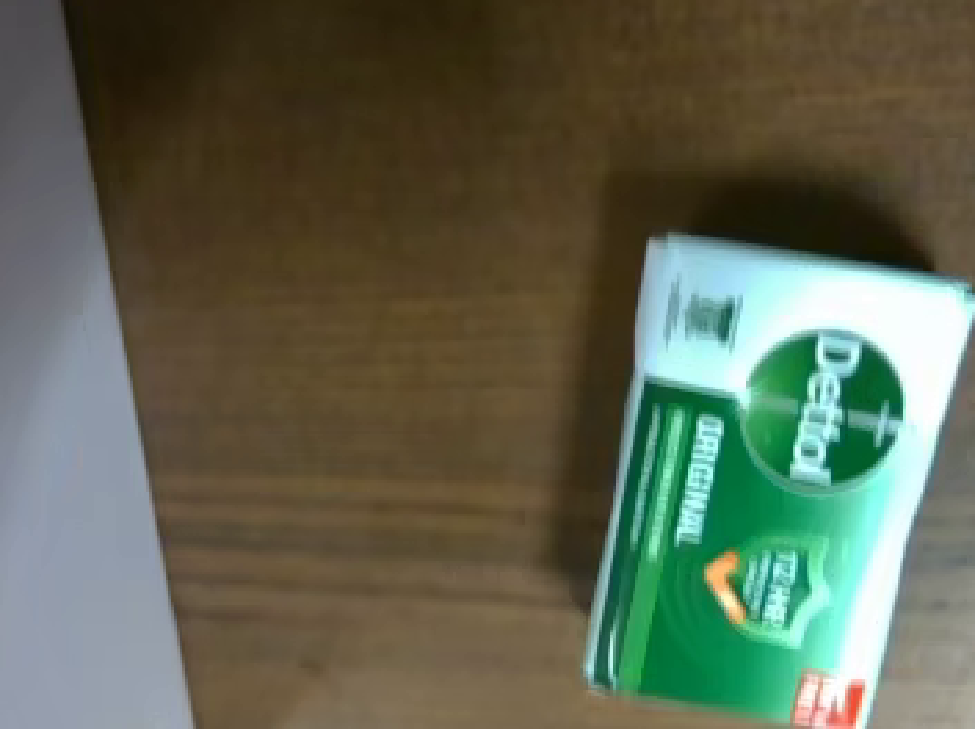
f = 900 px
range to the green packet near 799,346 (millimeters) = 153
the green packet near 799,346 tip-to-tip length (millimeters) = 86
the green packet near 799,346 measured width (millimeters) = 53
